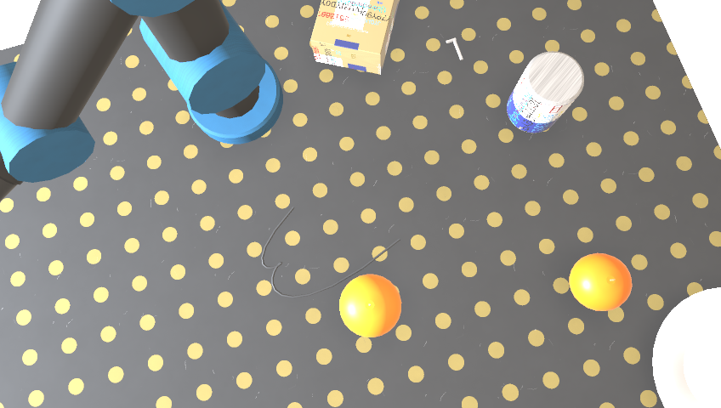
From the viewpoint of this photo, the can at pixel [545, 91] is 673 mm away.
In terms of distance to the camera, between the spot at pixel [189, 70] and the spot at pixel [278, 16] the larger belongs to the spot at pixel [278, 16].
Measured in 3D, the distance from the spot at pixel [354, 290] to the can at pixel [545, 91] is 345 mm.
The 3D distance between the spot at pixel [189, 70] and the spot at pixel [566, 76] comes to 455 mm.
For the spot at pixel [62, 198] versus the spot at pixel [542, 67], the deeper object is the spot at pixel [62, 198].
Seen from the camera, the spot at pixel [566, 76] lies at a depth of 676 mm.
The range from the camera to the spot at pixel [354, 290] is 676 mm.
